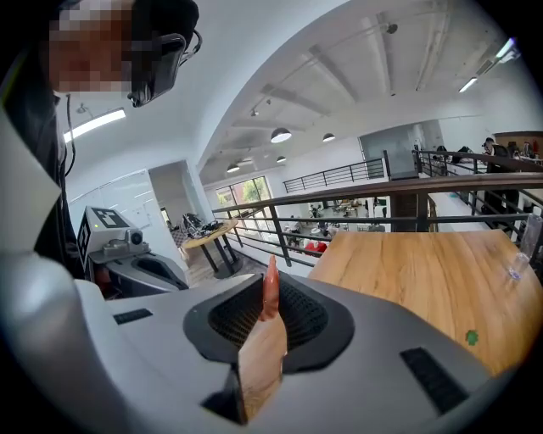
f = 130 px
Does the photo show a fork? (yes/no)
no

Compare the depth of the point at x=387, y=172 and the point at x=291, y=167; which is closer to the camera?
the point at x=387, y=172

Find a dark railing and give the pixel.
x=356, y=203

